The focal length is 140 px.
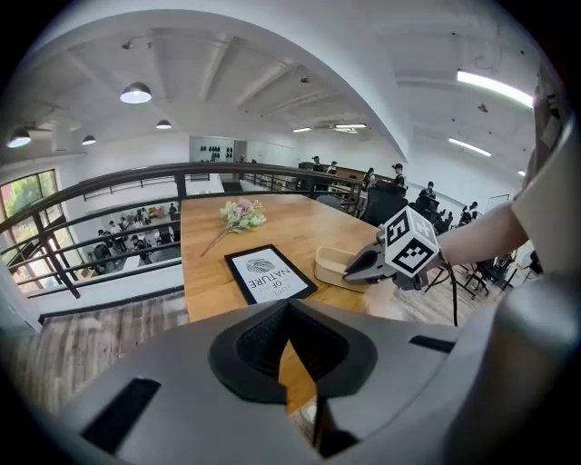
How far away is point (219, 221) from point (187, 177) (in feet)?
21.500

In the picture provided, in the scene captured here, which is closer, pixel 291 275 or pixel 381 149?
pixel 291 275

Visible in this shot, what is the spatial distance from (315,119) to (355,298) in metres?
6.692

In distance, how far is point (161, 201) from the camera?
28.89 inches

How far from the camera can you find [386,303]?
0.939 ft

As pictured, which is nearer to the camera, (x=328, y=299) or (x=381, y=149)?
(x=328, y=299)

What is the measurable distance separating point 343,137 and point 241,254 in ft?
21.668

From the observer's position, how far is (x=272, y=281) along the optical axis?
30.1 cm

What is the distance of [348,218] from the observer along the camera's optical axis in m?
0.882

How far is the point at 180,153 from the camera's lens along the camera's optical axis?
4.296m

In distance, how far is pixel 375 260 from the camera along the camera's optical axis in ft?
0.804

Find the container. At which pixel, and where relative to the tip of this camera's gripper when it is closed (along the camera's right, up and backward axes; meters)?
(336, 264), offset (0.142, -0.044, -0.294)

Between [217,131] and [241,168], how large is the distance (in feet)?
19.590

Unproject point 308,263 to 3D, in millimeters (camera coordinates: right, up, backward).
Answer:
(61, -91, -397)

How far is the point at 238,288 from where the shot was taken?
0.278 metres

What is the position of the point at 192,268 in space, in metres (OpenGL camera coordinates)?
(-0.243, -0.090, -0.302)

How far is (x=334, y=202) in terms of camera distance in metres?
1.404

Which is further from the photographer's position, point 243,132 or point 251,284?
point 243,132
